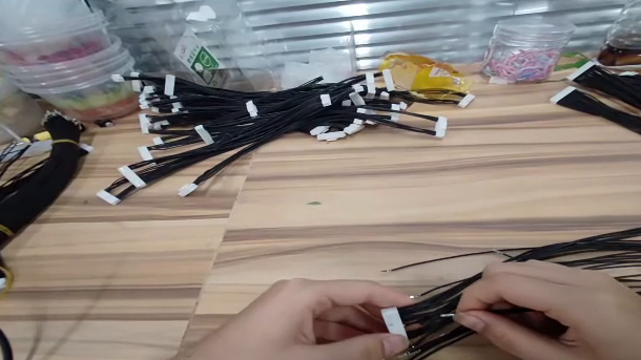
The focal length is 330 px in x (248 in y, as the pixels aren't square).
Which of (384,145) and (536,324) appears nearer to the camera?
(536,324)

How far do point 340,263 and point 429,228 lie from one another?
0.076 m

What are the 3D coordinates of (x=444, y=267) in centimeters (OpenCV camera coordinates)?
(8.4, 7.8, 21.0)

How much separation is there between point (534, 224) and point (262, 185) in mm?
233

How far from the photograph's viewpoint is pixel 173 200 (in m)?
0.320

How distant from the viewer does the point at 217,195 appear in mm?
318

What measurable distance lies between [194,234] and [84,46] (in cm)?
33.3

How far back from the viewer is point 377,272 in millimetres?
215

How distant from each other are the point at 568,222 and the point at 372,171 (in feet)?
0.540

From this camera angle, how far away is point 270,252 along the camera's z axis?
0.248m

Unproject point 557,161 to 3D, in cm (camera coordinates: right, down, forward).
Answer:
(20.9, -2.2, 27.8)

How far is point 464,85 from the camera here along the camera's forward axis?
38.1 centimetres

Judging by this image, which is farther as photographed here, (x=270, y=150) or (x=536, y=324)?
(x=270, y=150)

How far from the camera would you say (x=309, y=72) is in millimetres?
460

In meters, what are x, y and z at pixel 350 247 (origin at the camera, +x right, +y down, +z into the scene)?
(0.023, 0.067, 0.239)

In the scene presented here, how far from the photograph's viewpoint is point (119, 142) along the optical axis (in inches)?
17.24

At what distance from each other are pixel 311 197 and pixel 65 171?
0.923ft

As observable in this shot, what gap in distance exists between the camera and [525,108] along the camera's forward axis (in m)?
0.355

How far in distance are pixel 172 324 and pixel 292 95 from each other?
1.081 feet

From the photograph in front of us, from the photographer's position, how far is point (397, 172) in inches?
11.83
